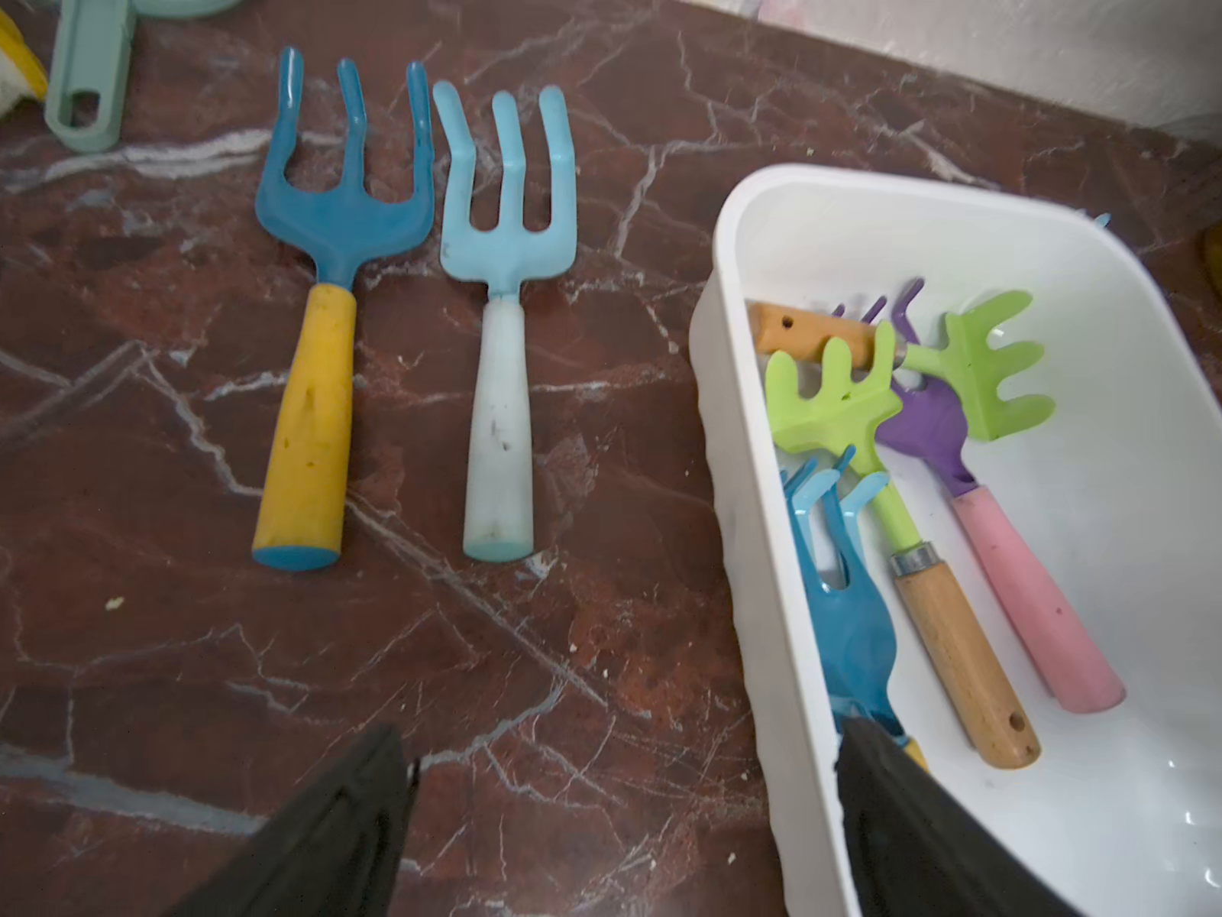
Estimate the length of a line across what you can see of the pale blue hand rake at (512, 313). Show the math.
Real span ≈ 20.4 cm
Opposite edges: (503, 91), (522, 556)
Span in pixels = √((522 - 503)² + (556 - 91)²) = 465 px
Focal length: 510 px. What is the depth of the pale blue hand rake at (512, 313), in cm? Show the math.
Depth = focal length × real span / span in pixels = 510 × 20.4 / 465 = 22.4 cm
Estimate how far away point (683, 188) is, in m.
0.296
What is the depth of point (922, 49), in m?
0.437
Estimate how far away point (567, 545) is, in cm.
21.1
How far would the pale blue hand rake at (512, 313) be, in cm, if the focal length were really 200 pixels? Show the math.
Depth = focal length × real span / span in pixels = 200 × 20.4 / 465 = 8.8 cm
